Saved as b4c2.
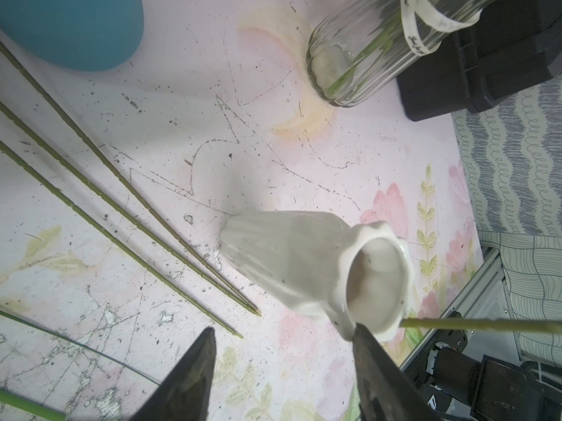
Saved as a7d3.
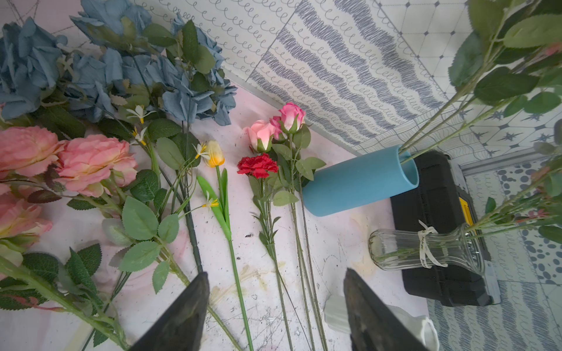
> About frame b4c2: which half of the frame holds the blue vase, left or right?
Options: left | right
left
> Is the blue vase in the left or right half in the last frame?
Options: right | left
right
